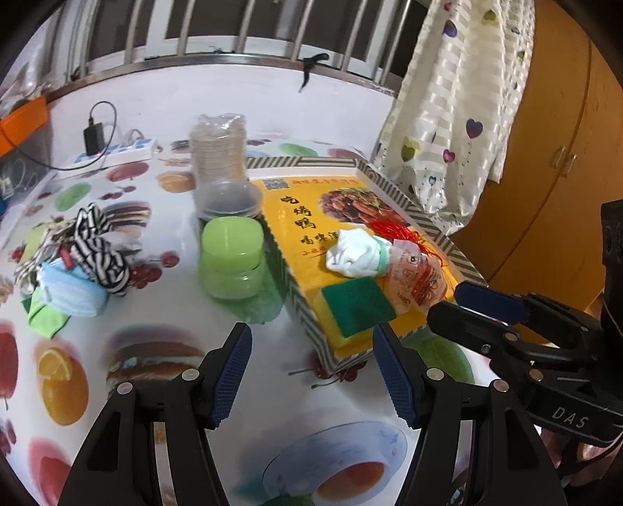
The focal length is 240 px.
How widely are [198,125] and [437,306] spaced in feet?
0.916

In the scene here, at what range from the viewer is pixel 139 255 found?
0.210m

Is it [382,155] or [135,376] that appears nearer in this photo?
[135,376]

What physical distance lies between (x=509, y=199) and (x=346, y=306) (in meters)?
0.931

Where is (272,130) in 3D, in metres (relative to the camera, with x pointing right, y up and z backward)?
(-0.099, 0.350, -0.554)

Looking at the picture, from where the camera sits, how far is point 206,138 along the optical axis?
20.1 cm

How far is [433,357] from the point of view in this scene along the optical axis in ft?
0.653

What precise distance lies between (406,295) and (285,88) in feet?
1.833

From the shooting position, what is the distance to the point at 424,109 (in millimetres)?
518

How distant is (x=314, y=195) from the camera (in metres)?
0.349

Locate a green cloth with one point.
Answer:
(47, 317)

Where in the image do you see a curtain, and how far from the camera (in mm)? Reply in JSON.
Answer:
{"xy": [460, 117], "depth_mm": 540}

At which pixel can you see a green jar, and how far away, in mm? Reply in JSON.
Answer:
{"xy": [232, 259], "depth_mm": 164}

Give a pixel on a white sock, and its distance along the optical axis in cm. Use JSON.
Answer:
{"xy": [352, 253], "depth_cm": 22.6}

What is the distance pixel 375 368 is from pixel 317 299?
79 mm

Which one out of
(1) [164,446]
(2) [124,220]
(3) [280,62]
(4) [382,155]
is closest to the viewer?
(1) [164,446]

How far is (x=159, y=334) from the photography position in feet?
0.530

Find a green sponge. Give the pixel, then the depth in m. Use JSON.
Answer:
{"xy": [356, 308], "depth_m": 0.189}

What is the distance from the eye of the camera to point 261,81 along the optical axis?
1.467 ft

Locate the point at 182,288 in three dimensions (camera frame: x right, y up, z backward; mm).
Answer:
(-118, -22, -198)

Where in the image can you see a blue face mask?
(72, 290)

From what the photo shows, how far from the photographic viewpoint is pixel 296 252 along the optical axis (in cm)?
25.9

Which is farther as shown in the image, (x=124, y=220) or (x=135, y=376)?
(x=124, y=220)
